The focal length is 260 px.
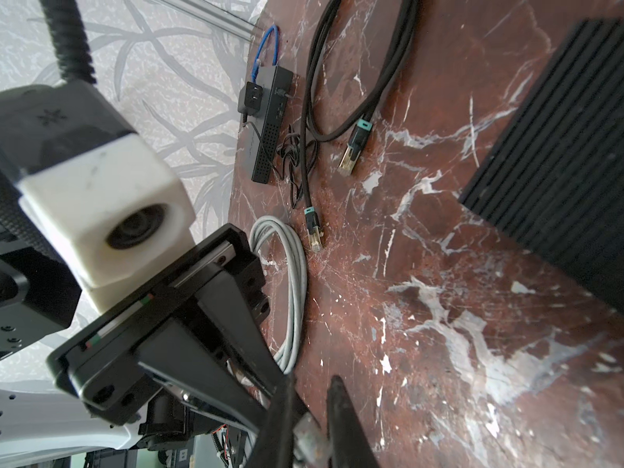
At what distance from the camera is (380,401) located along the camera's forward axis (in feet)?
0.586

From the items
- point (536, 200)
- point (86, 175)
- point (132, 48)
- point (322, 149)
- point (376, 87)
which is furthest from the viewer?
point (132, 48)

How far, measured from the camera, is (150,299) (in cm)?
12.5

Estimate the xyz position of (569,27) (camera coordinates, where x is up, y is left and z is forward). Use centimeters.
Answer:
(8.0, -10.7, 11.2)

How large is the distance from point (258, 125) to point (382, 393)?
0.377 metres

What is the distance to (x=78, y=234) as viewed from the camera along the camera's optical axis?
66 mm

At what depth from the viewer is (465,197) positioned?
0.114m

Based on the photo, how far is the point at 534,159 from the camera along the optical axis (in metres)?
0.095

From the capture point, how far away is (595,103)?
8.2 centimetres

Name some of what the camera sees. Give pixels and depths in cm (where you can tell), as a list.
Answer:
- clear plug (310, 440)
- small black adapter (251, 96): 41.7 cm
- switch (271, 121): 39.6 cm
- large flat dark slab (591, 162): 8.2 cm
- grey cable (295, 284)

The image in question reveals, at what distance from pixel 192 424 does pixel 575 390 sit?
1.650ft

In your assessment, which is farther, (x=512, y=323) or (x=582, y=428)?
(x=512, y=323)

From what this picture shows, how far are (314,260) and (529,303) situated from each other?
18.6 centimetres

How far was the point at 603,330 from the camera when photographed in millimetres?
94

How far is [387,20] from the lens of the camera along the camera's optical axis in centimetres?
21.3

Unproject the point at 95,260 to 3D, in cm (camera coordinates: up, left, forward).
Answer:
(-0.8, 6.6, 7.9)

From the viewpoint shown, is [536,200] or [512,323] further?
[512,323]

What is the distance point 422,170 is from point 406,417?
0.466 ft
